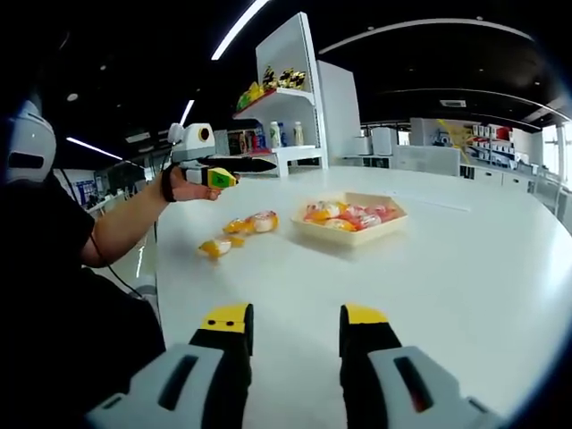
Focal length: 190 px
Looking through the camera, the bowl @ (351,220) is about 30 cm away.
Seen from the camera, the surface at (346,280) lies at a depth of 20 cm.
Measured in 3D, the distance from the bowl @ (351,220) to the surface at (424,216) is 18 cm.
